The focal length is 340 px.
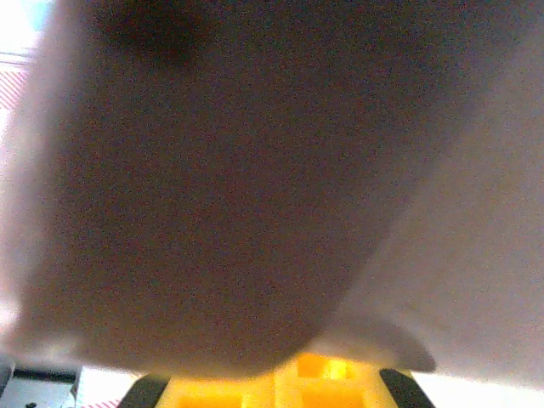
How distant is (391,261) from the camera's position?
107mm

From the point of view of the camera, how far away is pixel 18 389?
207 mm

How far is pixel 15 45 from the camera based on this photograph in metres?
0.67

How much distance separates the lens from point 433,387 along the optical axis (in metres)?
0.17

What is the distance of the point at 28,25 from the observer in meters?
0.64

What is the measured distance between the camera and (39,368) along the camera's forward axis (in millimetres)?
215

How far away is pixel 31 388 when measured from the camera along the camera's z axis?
0.21 meters
